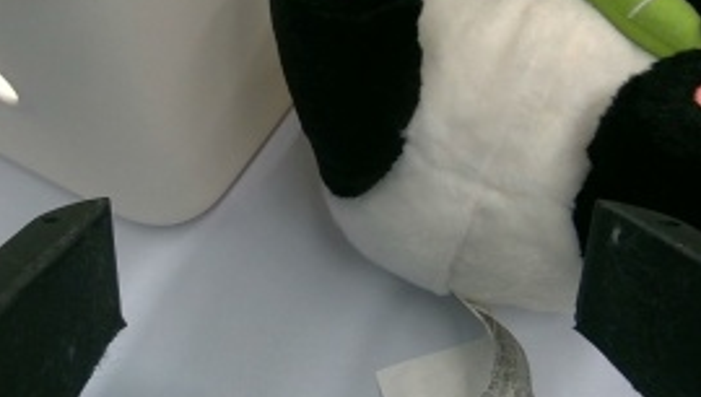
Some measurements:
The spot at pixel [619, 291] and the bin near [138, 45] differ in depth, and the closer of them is the spot at pixel [619, 291].
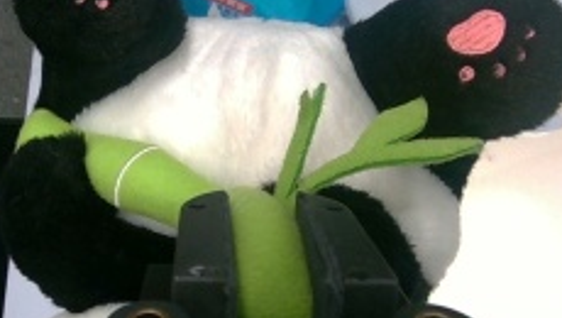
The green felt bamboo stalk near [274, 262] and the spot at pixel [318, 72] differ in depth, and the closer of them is the green felt bamboo stalk near [274, 262].
